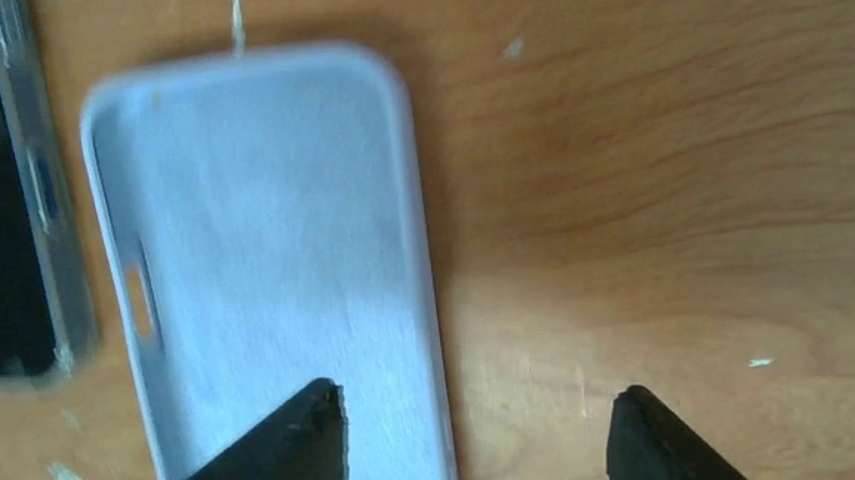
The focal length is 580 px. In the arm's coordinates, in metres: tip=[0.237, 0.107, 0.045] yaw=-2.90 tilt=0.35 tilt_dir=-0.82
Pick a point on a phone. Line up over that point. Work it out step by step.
Phone: pixel (48, 320)
Spot straight below the gripper: (513, 319)
Error right in the picture ≈ -0.115 m
Error up in the picture ≈ -0.004 m
Picture right, in the arm's axes = (cos(yaw), sin(yaw)) = (cos(-2.90), sin(-2.90)) = (-0.971, -0.239)
Picture up, in the arm's axes = (-sin(yaw), cos(yaw)) = (0.239, -0.971)
Move = error right × picture right + error up × picture up = -0.115 × (-0.971, -0.239) + (-0.004) × (0.239, -0.971) = (0.111, 0.031) m
New position = tip + move = (0.237, 0.107) + (0.111, 0.031) = (0.348, 0.138) m
Distance to move = √(0.111² + 0.031²) = 0.115 m
Lined up already (within 0.02 m)? 0.115 ≥ 0.02, so no
